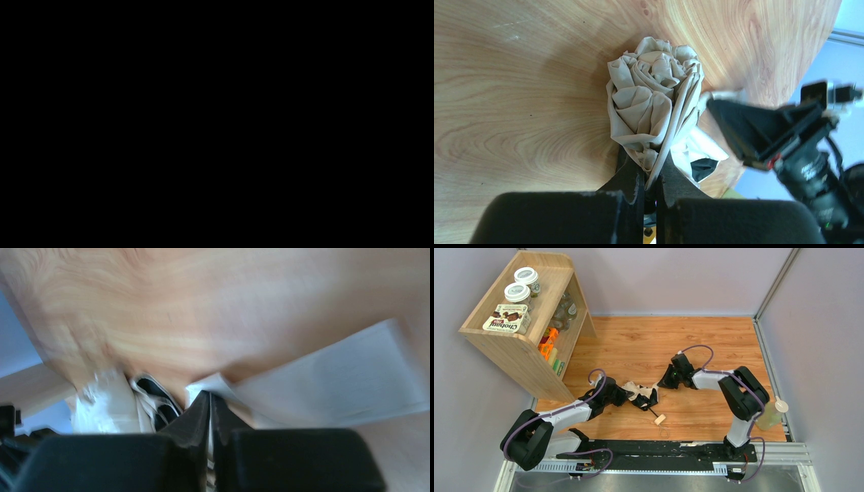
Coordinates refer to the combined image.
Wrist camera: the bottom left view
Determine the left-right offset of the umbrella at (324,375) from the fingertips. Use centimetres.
5.6cm to the right
